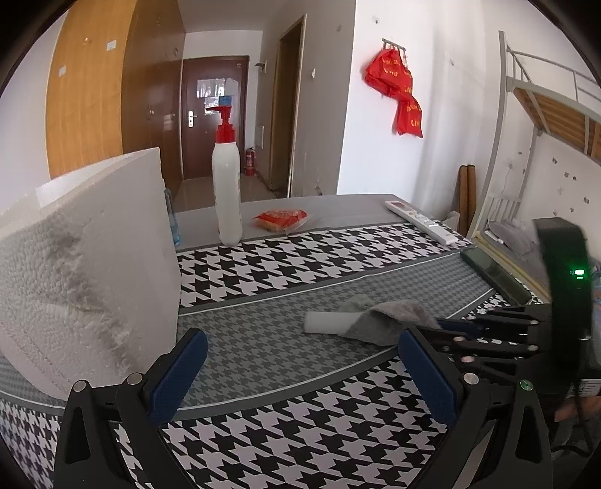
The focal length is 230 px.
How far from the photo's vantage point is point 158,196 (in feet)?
0.569

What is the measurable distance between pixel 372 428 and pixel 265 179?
3.150 metres

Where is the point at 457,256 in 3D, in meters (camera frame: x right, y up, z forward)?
(0.290, 0.010, 0.362)

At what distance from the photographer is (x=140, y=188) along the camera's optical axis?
0.130 metres

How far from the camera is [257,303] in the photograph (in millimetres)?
243

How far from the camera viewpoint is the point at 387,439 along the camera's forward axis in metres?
0.128

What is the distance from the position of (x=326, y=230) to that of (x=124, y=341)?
348 mm

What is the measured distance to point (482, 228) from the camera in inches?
47.28

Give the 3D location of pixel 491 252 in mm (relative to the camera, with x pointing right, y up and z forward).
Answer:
(1158, 57, 1064)

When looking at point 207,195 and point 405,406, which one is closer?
point 405,406

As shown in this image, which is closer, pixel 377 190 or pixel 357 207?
pixel 357 207

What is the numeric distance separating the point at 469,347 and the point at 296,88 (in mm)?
2190

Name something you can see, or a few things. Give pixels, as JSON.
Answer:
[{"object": "big white foam block", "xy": [86, 271]}]

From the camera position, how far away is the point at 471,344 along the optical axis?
124 millimetres

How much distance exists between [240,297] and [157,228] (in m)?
0.118

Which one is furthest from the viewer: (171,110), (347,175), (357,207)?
(171,110)

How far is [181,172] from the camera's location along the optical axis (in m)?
3.128

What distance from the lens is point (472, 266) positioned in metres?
0.331
